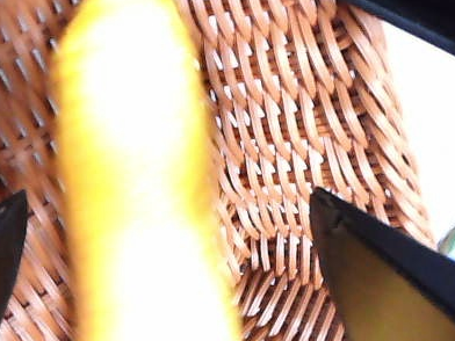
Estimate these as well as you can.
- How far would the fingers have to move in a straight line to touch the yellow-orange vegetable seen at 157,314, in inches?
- 1.0 in.
